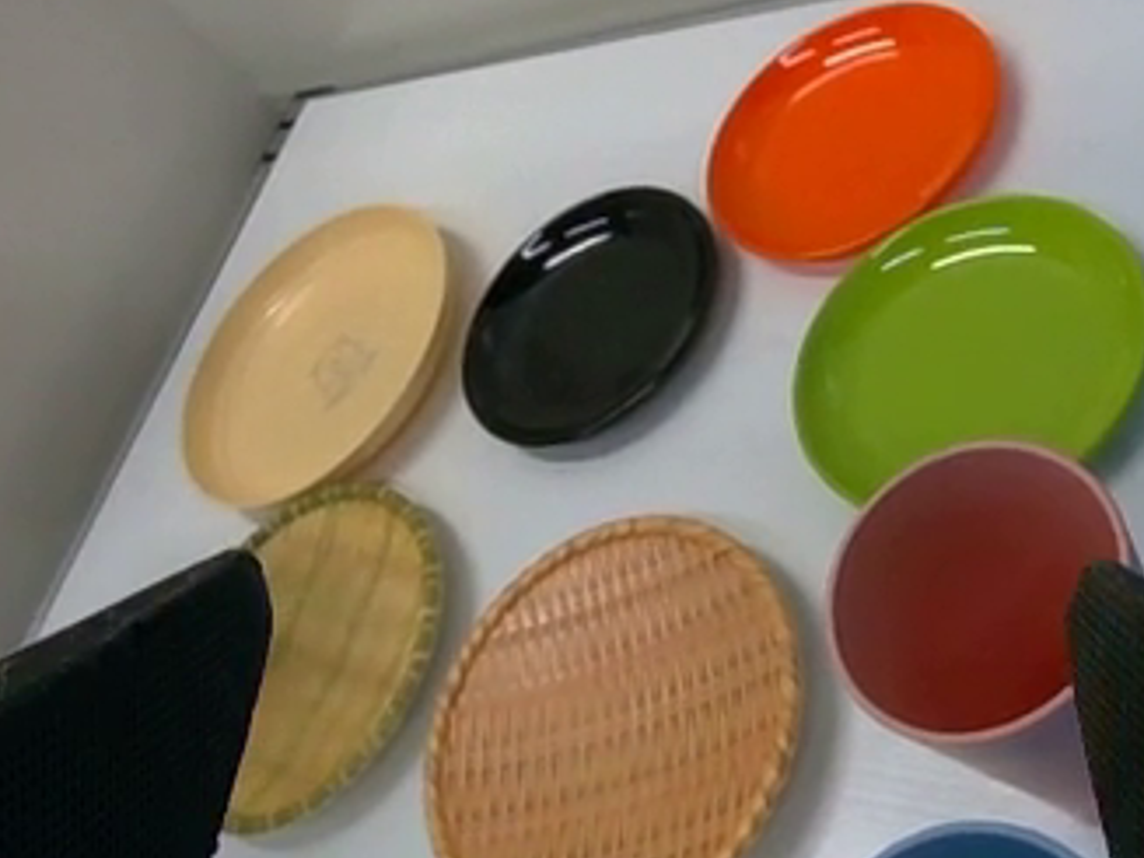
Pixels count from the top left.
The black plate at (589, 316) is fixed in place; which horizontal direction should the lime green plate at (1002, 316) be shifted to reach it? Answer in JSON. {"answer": "left"}
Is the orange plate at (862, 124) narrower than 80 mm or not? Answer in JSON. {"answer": false}
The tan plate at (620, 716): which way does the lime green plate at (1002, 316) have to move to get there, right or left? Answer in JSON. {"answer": "left"}
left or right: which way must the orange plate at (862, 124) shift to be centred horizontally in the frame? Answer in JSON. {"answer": "left"}
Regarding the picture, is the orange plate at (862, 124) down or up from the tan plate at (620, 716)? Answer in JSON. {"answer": "up"}
